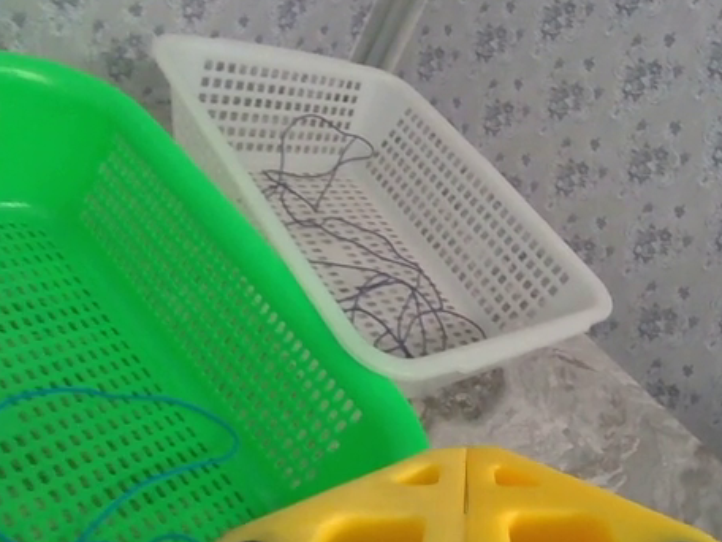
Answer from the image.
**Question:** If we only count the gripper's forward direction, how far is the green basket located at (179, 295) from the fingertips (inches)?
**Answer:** 9.9 in

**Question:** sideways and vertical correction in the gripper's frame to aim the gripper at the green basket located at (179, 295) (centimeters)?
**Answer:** left 17.0 cm and down 11.5 cm

